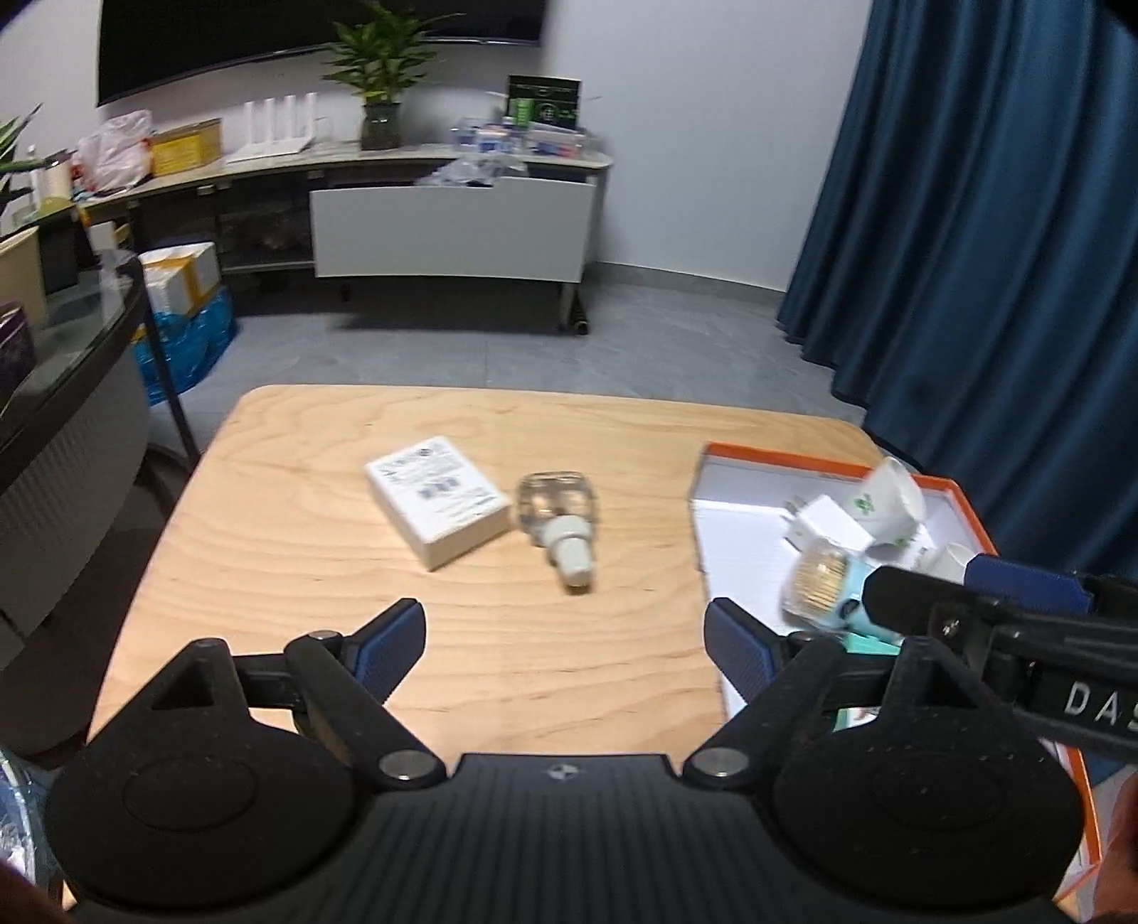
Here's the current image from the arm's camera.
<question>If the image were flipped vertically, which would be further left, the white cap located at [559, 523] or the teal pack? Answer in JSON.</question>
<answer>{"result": "the white cap"}</answer>
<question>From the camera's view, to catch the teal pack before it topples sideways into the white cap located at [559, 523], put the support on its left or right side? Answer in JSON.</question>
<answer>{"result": "left"}</answer>
